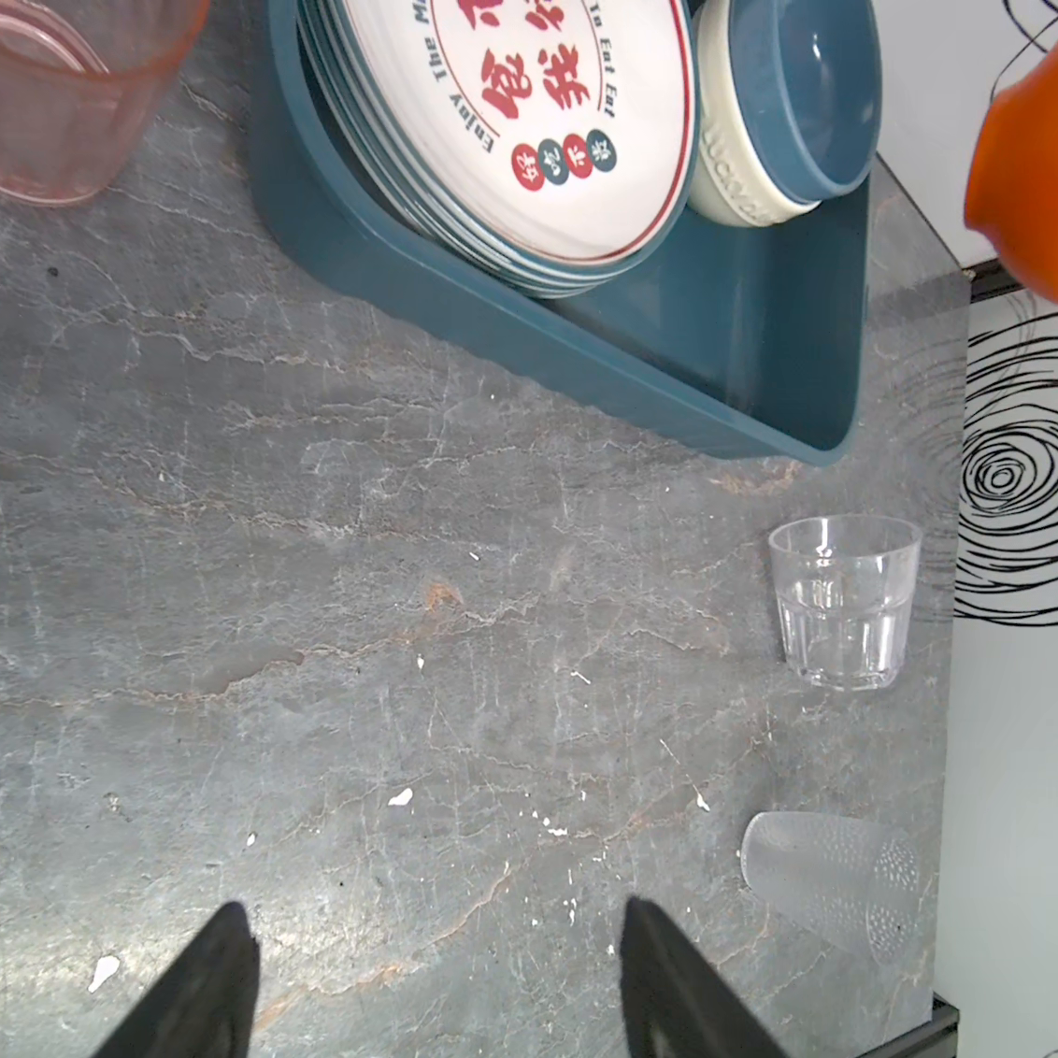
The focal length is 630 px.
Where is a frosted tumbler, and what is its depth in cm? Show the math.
Location: (836, 870)
Edge pixels: (811, 930), (855, 819)
Size in pixels = sqrt((855 - 811)^2 + (930 - 819)^2) = 119 px
Physical size: about 6.7 cm
Depth = focal length * physical size / size in pixels = 630 * 6.7 / 119 = 35.5 cm
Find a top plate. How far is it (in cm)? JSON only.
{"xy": [537, 99], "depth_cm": 27.6}
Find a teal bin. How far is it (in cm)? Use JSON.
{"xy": [712, 348], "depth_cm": 39.2}
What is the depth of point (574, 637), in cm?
32.7
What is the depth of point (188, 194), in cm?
22.1
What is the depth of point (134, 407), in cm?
21.1
